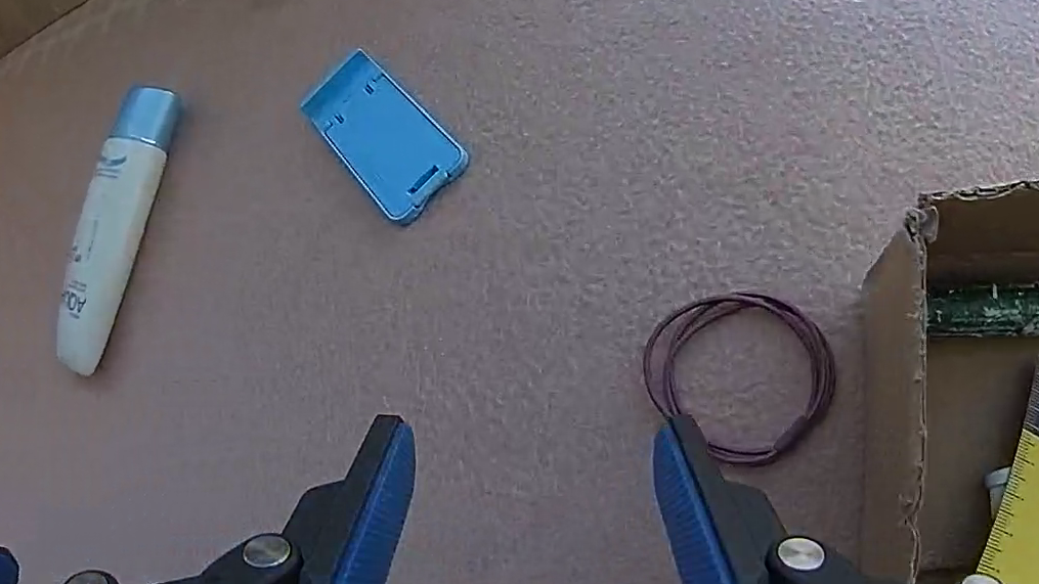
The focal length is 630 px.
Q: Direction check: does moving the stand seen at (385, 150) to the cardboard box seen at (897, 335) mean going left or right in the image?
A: Right
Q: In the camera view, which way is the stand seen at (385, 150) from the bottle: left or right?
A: Right
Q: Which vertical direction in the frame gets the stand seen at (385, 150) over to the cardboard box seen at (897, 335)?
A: Down
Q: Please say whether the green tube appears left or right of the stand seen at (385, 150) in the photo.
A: Right
